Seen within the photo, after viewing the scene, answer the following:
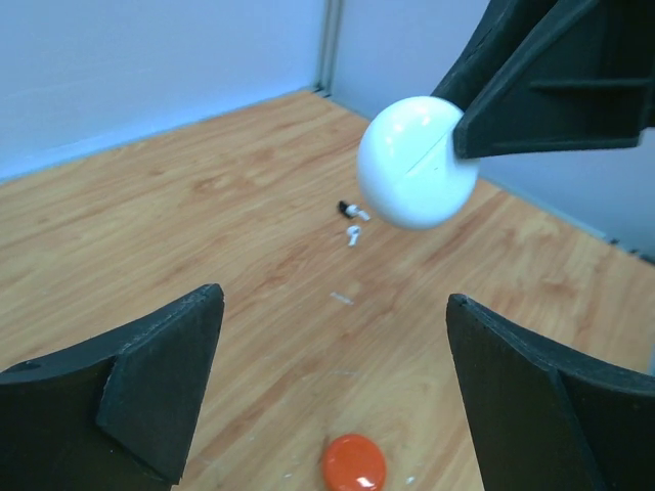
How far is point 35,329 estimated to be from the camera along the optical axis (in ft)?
1.177

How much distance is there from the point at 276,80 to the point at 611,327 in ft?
2.314

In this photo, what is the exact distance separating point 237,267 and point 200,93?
0.390 metres

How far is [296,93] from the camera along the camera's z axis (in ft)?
2.667

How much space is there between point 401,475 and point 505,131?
0.281 meters

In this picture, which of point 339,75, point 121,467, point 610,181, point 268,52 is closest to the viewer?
point 121,467

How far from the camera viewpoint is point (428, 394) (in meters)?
0.370

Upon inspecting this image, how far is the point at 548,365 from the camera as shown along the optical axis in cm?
8.0

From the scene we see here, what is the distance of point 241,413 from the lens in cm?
33.2

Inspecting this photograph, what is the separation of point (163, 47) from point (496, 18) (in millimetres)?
571

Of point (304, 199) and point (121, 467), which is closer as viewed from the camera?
point (121, 467)

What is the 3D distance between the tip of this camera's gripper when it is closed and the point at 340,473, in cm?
20.4

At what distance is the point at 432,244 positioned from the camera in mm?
528

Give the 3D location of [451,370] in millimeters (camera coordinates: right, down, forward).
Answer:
(116, 120, 392)

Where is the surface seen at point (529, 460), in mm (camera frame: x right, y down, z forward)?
(41, 45, 84)

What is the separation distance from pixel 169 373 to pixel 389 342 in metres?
0.323

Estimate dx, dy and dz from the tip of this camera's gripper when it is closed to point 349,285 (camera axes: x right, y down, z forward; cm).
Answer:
(1.8, 2.3, 30.4)

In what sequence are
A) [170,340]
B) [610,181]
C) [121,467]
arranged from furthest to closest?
[610,181] → [170,340] → [121,467]

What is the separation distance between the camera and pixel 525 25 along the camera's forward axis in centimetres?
16.7

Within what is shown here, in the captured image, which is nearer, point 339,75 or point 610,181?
point 610,181

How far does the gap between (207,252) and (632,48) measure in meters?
0.412

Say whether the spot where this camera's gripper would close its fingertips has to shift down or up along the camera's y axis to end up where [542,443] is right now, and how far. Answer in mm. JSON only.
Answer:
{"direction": "down", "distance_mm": 20}

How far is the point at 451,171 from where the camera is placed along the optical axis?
14.3 cm

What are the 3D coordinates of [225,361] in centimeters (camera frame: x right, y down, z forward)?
(-9.9, 10.3, 36.4)

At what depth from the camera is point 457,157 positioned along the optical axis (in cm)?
14.3

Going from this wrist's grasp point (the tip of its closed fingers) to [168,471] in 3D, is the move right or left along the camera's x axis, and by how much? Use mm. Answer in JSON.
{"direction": "left", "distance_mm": 43}

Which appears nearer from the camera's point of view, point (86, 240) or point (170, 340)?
point (170, 340)
